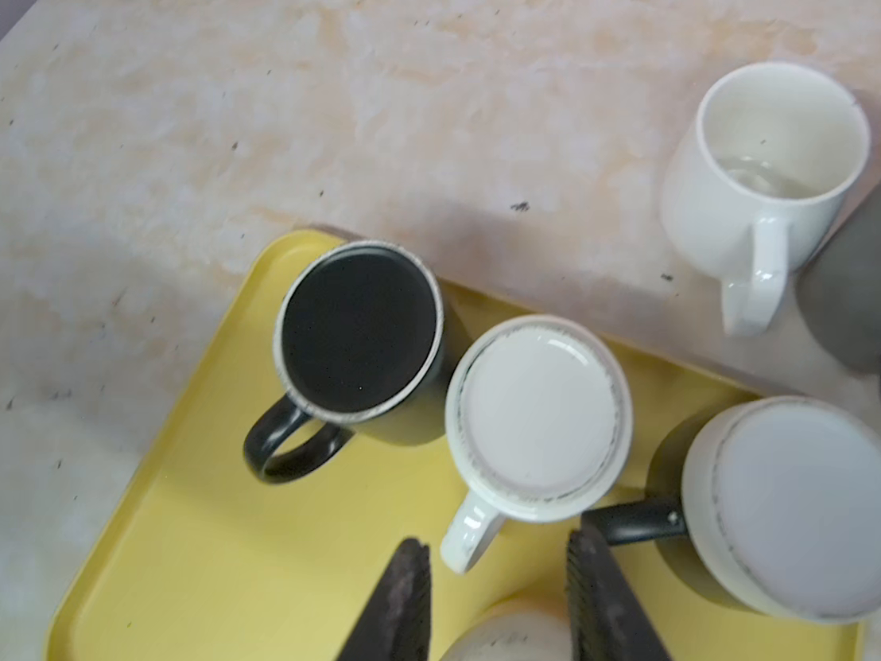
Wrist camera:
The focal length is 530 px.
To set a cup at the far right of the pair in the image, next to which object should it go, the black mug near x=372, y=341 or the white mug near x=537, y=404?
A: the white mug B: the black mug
A
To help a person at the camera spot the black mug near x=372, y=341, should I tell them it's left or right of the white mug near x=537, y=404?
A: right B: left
B
